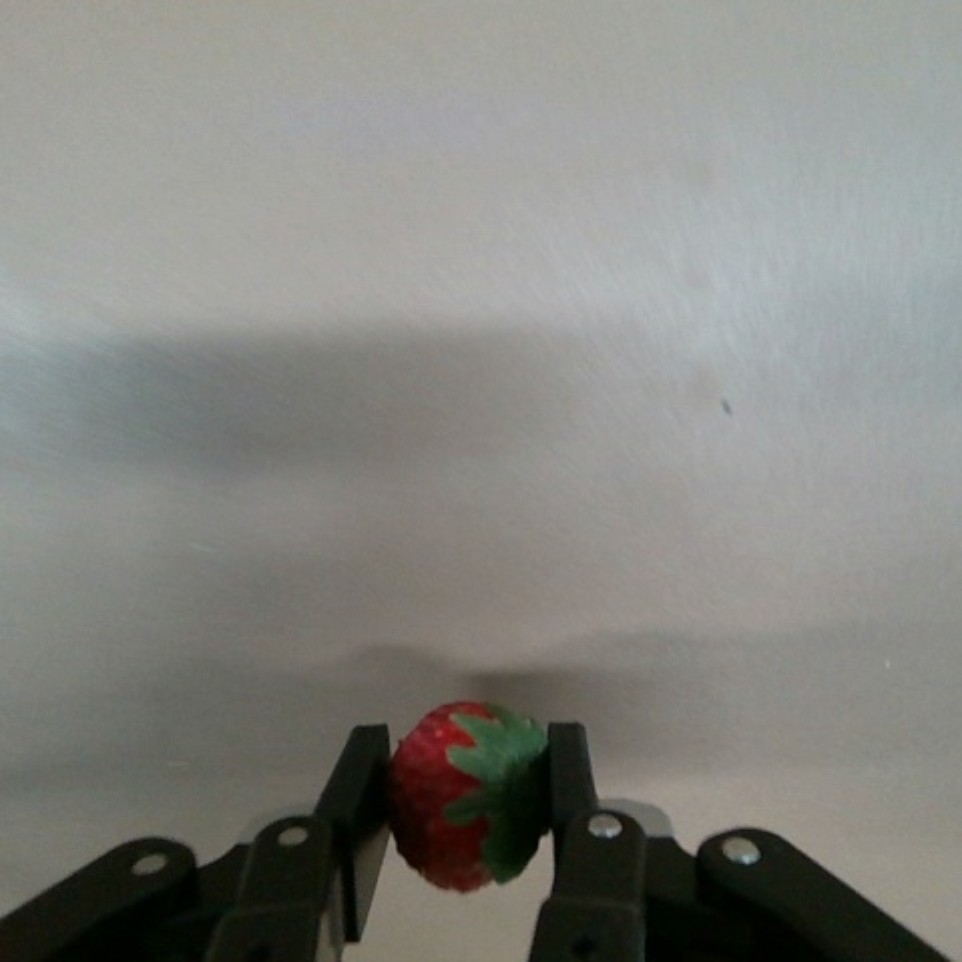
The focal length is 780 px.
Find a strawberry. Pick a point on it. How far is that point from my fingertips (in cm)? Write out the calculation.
Where the fingertips would meet: at (468, 766), depth ≈ 16.4 cm
Strawberry: at (450, 826), depth ≈ 13.7 cm
Ahead = object depth - fingertip depth = 13.7 - 16.4 = -2.7 cm
Right of the fingertips ≈ -0.1 cm
Down from the fingertips ≈ 0.1 cm
Distance = sqrt(ahead^2 + right^2 + down^2) = sqrt((-2.7)^2 + (-0.1)^2 + 0.1^2) = 2.7 cm
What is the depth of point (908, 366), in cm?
17.3
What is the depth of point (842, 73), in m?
0.162
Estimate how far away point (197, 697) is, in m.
0.187
